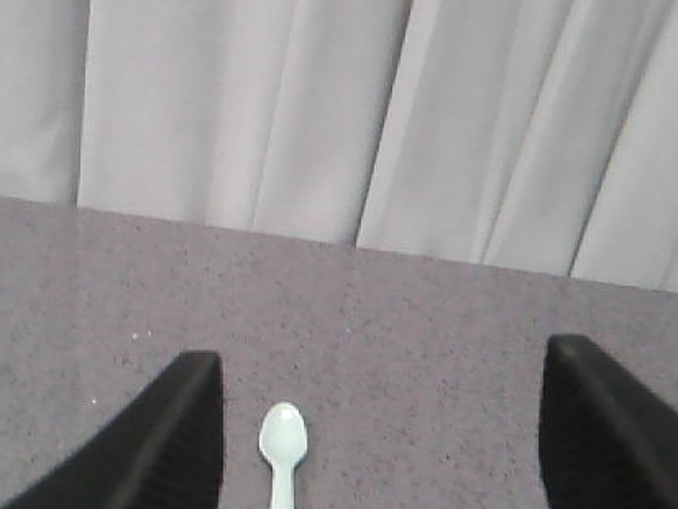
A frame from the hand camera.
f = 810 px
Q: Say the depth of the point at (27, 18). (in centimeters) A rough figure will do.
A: 71
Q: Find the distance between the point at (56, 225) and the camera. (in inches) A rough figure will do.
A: 30
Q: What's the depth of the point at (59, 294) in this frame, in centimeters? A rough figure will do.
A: 68
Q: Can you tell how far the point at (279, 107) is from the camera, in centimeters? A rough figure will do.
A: 75
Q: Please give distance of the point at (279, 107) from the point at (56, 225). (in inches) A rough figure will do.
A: 9
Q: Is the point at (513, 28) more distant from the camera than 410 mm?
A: Yep.
